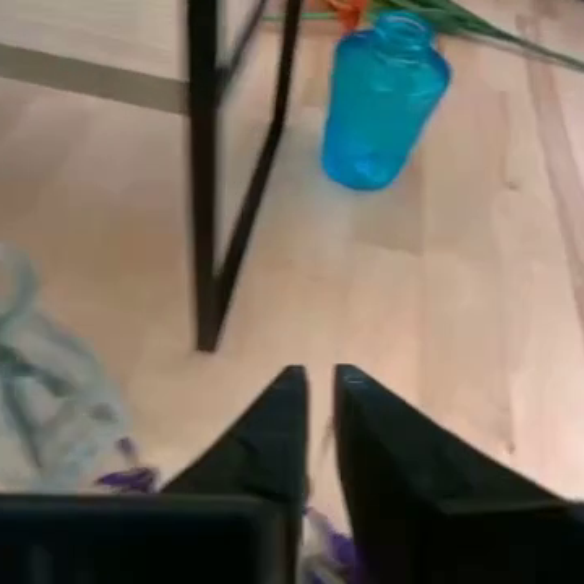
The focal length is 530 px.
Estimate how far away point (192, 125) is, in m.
0.159
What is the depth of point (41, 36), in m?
0.161
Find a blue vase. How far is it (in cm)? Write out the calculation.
Location: (391, 73)
Edge pixels: (332, 74), (423, 125)
Size in pixels = √((423 - 332)² + (125 - 74)²) = 104 px
Physical size ≈ 6.2 cm
Distance from the camera = focal length · physical size / size in pixels = 530 · 6.2 / 104 = 31.6 cm
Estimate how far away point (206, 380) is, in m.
0.263
